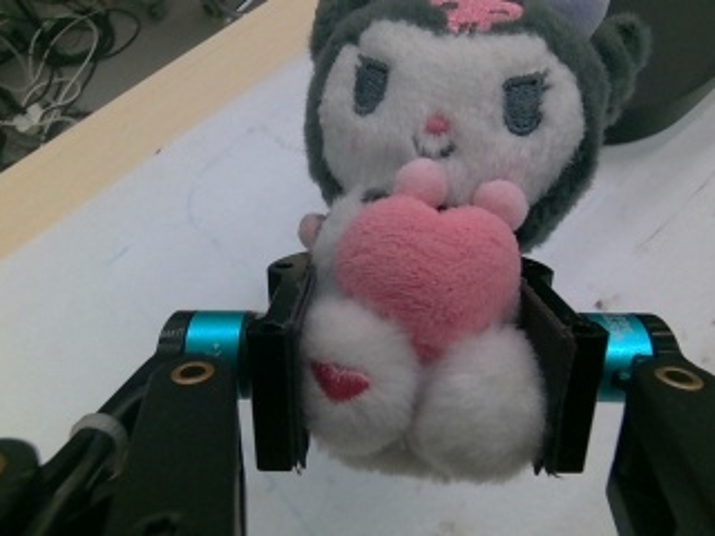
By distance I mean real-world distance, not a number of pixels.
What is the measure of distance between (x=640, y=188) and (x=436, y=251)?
246 millimetres

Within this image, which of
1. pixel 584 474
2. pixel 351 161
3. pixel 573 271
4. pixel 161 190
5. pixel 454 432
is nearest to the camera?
pixel 454 432

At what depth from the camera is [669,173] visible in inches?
10.48

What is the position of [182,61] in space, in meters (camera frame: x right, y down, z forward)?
(-0.130, -0.153, 0.358)

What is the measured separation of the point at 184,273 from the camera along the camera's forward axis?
0.26 meters

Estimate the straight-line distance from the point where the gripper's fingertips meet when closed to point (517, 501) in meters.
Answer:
0.14

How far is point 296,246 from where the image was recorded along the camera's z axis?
0.867ft

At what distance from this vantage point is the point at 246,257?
26.4 centimetres

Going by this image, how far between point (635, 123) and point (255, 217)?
0.21m

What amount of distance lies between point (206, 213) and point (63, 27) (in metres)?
1.38

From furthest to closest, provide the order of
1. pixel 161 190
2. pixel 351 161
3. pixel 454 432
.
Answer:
pixel 161 190 > pixel 351 161 > pixel 454 432

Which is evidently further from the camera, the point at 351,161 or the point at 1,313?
the point at 1,313

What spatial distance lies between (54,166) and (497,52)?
33.3 cm

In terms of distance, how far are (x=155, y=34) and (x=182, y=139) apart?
3.944 ft

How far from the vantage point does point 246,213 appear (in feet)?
0.91

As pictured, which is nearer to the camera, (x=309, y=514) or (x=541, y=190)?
(x=541, y=190)

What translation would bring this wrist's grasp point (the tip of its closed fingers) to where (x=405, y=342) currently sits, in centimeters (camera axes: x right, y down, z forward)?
(-0.3, 0.3, -4.6)

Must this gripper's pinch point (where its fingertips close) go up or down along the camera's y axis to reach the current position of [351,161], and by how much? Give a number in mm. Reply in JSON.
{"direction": "up", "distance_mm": 26}

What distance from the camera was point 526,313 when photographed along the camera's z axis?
81mm

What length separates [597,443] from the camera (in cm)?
21.1

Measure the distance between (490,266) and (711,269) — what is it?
23.4cm

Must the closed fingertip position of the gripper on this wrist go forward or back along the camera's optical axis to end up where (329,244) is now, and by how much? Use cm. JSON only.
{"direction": "back", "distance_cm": 3.5}

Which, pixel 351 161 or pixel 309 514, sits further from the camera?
pixel 309 514

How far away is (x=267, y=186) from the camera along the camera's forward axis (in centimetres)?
28.3

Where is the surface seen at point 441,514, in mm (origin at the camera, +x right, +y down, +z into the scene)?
(35, 104, 204)

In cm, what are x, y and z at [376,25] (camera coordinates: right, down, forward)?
(0.3, -4.1, 8.2)

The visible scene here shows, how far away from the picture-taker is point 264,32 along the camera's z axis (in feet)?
1.18
